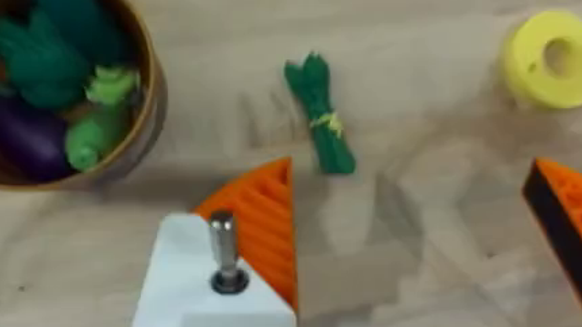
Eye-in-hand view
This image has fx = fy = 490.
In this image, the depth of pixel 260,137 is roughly 40.1 centimetres.
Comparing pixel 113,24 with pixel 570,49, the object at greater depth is pixel 570,49.
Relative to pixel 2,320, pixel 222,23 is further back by 7.6 centimetres.
